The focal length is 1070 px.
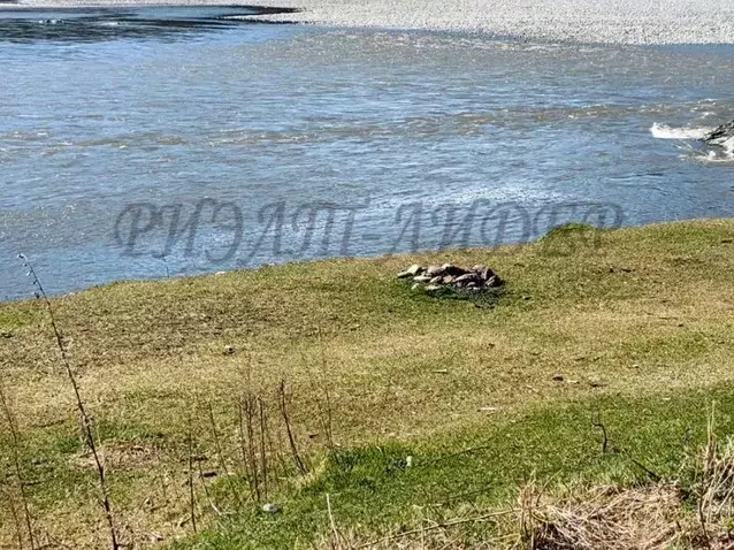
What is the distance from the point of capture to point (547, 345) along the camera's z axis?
13416mm

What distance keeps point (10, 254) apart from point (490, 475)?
1240 cm

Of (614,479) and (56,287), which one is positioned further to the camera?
(56,287)

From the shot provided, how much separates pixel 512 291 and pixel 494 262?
1810 mm

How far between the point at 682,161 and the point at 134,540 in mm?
24131

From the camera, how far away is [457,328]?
562 inches

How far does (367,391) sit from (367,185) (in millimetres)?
13882

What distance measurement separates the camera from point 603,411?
35.0ft

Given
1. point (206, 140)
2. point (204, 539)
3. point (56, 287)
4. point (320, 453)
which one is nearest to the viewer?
point (204, 539)

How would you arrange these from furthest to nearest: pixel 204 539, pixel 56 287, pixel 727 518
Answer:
1. pixel 56 287
2. pixel 204 539
3. pixel 727 518

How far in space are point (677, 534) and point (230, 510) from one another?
371 cm

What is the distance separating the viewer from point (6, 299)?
16.2 meters

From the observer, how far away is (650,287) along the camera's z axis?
16.5 meters

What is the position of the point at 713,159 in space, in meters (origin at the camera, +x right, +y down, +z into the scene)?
(9.64, -3.22, 29.79)

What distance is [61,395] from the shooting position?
11757mm

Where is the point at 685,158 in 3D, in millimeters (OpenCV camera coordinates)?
(8851, -3252, 29813)

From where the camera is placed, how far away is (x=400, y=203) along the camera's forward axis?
2350 cm

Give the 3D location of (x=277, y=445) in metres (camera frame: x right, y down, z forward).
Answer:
(-0.84, 1.61, 10.14)

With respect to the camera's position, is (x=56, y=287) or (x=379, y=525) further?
(x=56, y=287)

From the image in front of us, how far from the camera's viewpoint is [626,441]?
31.0ft

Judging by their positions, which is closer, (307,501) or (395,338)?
(307,501)

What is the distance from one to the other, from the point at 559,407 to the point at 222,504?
3.77 m

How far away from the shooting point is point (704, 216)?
22746 mm
